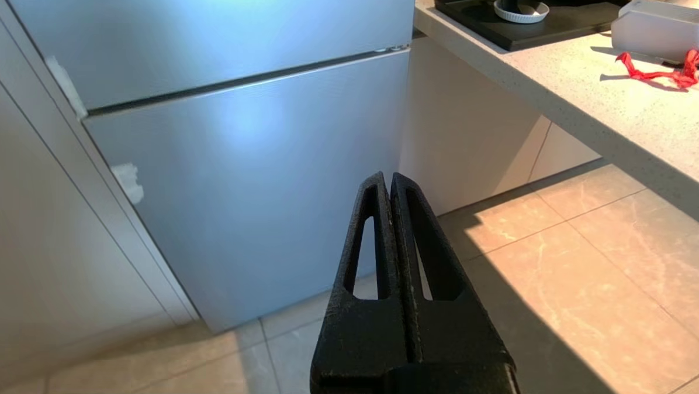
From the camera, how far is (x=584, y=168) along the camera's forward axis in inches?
66.71

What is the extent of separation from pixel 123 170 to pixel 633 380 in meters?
1.421

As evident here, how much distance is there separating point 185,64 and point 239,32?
0.344ft

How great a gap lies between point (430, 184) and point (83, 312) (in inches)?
41.26

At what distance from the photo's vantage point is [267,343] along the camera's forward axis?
45.39 inches

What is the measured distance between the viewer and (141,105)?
2.114ft

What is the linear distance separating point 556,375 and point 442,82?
90.4cm

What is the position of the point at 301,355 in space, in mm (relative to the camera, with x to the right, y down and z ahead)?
(-142, 472, 1127)

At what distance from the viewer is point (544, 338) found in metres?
1.165

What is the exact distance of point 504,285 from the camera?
129.5 cm

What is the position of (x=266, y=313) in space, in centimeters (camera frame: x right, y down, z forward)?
(-26.6, 37.3, 121.9)

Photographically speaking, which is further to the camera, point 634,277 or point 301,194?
point 634,277

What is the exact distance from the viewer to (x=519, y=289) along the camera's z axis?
1.287 m

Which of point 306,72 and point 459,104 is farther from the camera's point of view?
point 459,104

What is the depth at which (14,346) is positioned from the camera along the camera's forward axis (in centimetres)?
98.5

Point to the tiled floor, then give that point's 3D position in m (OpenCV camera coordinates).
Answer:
(566, 266), at (0.788, 0.250, 1.349)

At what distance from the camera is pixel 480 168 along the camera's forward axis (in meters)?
1.298

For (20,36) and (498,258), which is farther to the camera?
(498,258)
